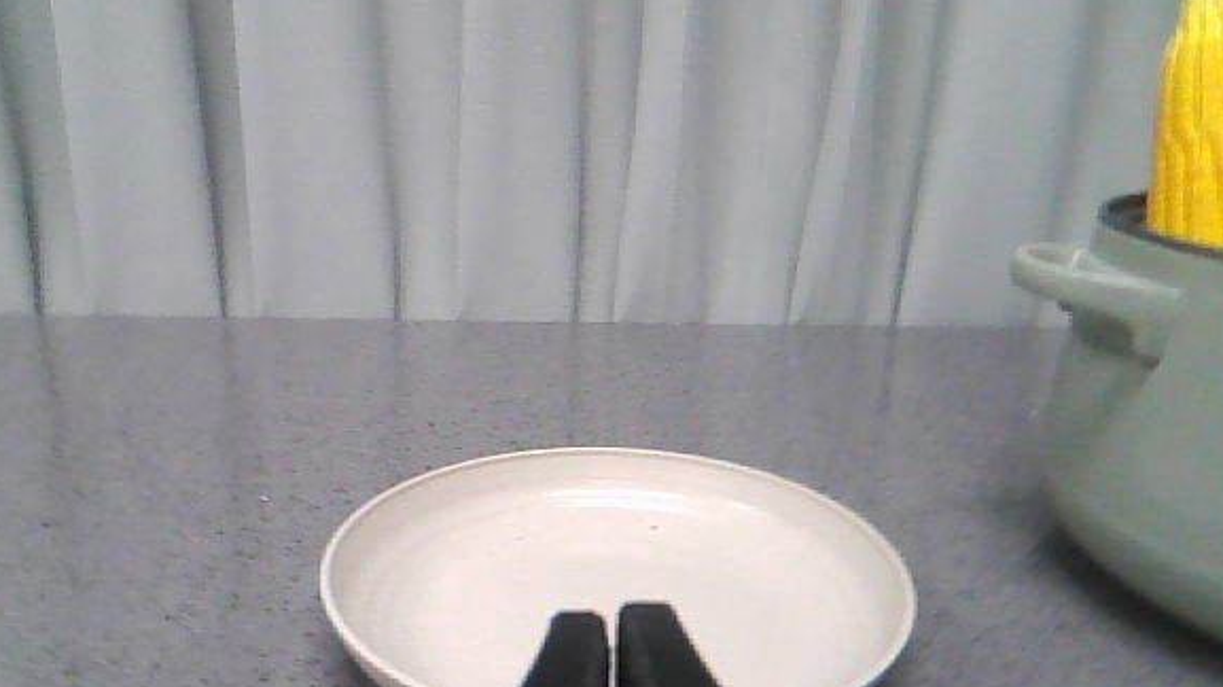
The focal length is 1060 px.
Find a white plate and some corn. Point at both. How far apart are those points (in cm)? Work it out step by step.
White plate: at (450, 573), depth ≈ 38.3 cm
Corn: at (1221, 187), depth ≈ 38.4 cm
Offset in the image plane ≈ 31.0 cm
Depth offset = 38.4 − 38.3 = 0.1 cm
Distance = √(offset in the image plane² + depth offset²) = √(31.0² + 0.1²) = 31.0 cm
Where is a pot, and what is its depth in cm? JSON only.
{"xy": [1175, 416], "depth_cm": 35.0}
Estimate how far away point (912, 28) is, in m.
0.730
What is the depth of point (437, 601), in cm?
36.6
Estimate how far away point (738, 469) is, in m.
0.437
